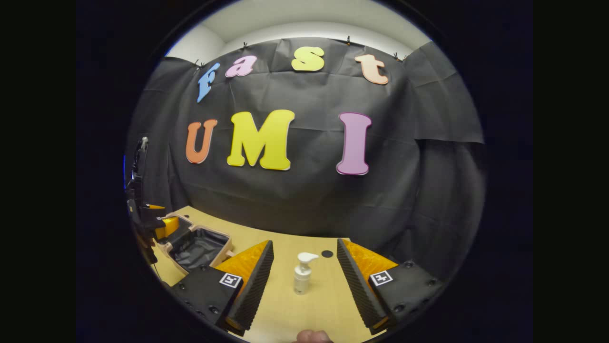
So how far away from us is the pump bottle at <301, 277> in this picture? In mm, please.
approximately 322 mm

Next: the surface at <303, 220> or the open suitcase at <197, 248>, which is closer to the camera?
the open suitcase at <197, 248>

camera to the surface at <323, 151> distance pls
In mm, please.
approximately 702 mm

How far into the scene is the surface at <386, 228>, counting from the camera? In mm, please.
approximately 774 mm

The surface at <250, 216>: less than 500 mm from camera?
no

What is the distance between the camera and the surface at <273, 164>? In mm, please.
approximately 728 mm

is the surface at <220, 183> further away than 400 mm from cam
yes

